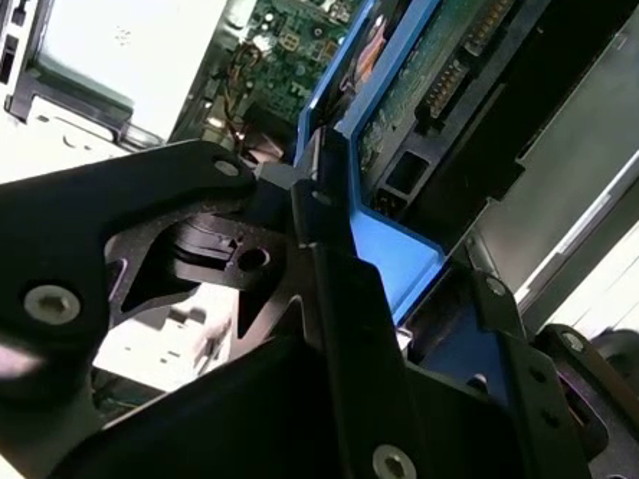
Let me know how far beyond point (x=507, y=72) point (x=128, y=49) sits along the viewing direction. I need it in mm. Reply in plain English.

by 172 millimeters

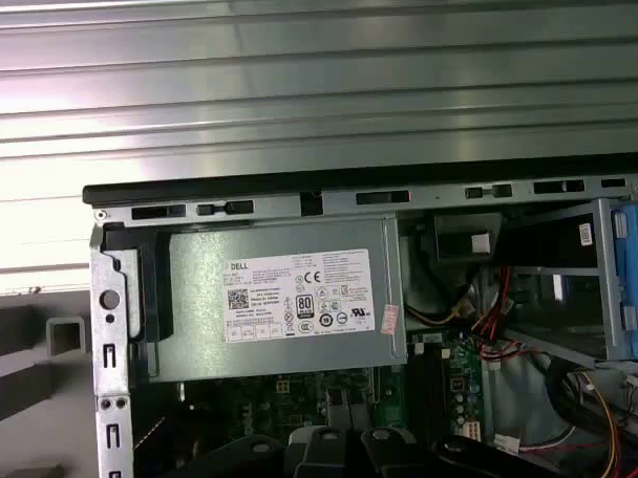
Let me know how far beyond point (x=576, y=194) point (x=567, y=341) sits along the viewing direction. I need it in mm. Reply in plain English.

by 51 millimeters

